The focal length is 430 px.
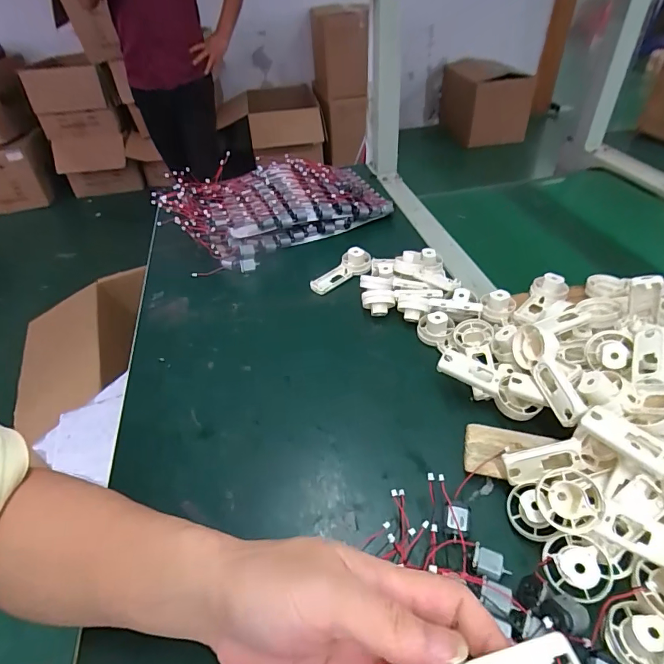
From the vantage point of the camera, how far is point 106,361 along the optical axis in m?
1.25

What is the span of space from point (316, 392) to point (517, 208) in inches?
24.27

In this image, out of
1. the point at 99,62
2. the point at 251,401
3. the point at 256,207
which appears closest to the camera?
the point at 251,401

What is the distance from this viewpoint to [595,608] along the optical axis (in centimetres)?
27.4

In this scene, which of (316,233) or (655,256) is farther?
(655,256)

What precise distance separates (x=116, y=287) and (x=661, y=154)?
4.360 ft

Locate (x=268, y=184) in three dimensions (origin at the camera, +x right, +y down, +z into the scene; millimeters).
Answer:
(-100, -233, 678)

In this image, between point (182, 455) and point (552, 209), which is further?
point (552, 209)

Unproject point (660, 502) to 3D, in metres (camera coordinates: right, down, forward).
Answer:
(0.216, 0.112, 0.287)

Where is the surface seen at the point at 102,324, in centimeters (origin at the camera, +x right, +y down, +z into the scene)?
(-64.5, -2.3, 122.2)

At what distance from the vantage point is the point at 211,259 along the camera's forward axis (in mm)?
597

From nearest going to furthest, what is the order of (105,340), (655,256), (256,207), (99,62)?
(256,207) < (655,256) < (105,340) < (99,62)

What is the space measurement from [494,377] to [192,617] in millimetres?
291

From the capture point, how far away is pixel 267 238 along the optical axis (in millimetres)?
628

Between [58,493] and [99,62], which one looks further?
[99,62]

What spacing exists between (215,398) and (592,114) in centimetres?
89.1

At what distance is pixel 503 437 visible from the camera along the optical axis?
0.37 meters

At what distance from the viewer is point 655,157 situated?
88.5 cm

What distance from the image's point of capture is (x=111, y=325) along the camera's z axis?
122.5 centimetres

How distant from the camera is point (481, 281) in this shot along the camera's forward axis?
570 mm

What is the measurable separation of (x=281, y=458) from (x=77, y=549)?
16.4cm

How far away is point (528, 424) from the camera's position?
37.5 cm

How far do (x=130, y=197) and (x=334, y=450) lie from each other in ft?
8.87
